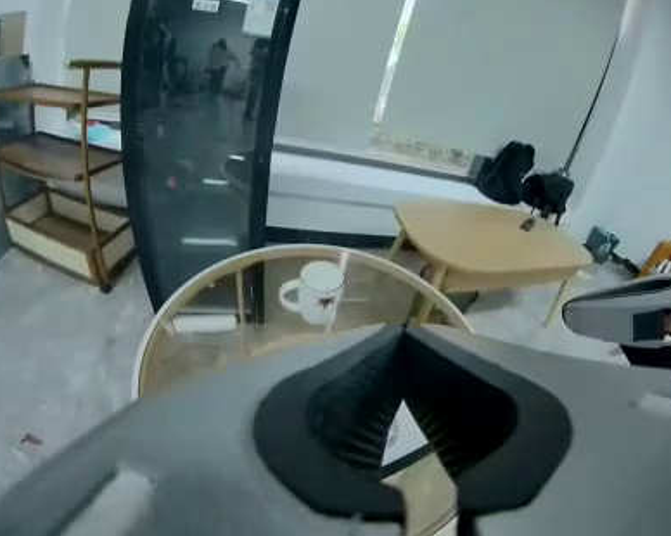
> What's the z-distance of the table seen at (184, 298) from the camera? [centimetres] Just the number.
48.7
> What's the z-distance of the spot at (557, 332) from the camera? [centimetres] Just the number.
117.9
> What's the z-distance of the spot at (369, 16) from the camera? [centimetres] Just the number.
82.8
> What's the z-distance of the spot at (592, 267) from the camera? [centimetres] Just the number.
173.7
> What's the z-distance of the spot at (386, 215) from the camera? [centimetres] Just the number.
133.8
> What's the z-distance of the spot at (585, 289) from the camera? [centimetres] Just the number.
152.7
